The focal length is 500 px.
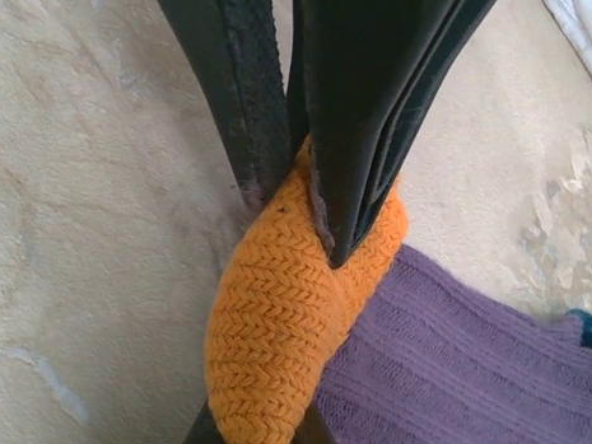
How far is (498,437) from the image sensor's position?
0.435 feet

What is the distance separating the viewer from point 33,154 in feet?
0.314

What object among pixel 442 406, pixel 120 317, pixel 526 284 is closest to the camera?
pixel 120 317

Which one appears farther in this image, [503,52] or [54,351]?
[503,52]

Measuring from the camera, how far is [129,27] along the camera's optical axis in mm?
117

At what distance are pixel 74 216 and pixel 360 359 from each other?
0.069 meters

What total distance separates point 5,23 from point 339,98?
83mm

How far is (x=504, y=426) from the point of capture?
5.32 inches

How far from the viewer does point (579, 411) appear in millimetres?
149

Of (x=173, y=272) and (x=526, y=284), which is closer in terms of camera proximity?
(x=173, y=272)

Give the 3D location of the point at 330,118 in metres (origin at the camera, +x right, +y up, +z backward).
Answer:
(0.004, 0.012, -0.060)

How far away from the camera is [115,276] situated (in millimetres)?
98

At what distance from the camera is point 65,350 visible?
89mm

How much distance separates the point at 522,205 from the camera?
0.622 feet

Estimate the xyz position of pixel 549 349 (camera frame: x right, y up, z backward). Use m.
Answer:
(0.074, -0.038, -0.153)

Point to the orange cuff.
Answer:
[279,307]

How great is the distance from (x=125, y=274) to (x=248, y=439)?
1.90 inches

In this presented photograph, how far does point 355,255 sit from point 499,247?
10.1 centimetres
